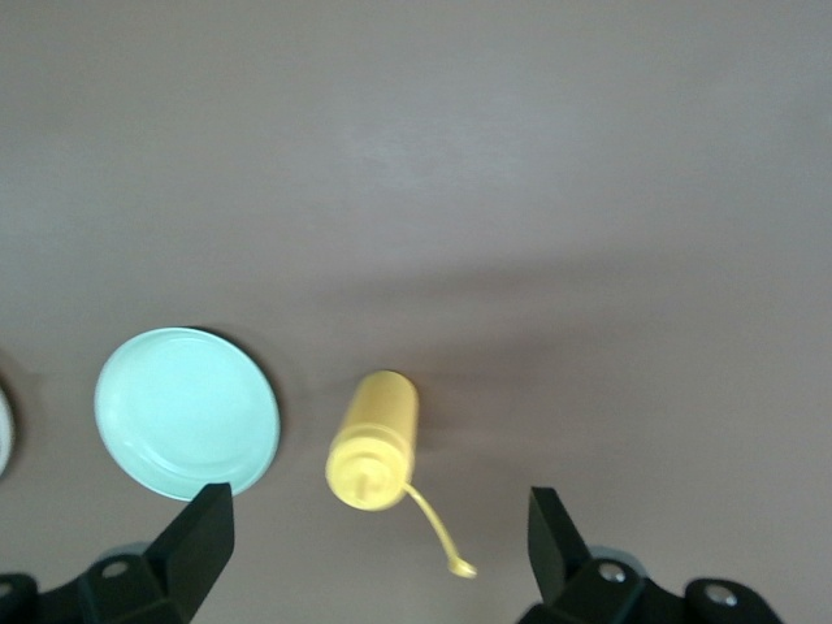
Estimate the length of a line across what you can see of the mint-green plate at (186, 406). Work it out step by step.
Real span ~ 19.8 cm
Edge pixels: (98, 424), (276, 401)
Span in the image = sqrt((276 - 98)**2 + (424 - 401)**2) = 179 px
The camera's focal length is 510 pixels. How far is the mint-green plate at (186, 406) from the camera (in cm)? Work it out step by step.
Depth = focal length * real span / span in the image = 510 * 19.8 / 179 = 56.4 cm
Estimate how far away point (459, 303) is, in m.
0.514
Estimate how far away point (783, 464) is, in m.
0.532
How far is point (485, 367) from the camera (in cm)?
52.8
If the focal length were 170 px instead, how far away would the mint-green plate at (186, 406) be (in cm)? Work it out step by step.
Depth = focal length * real span / span in the image = 170 * 19.8 / 179 = 18.8 cm
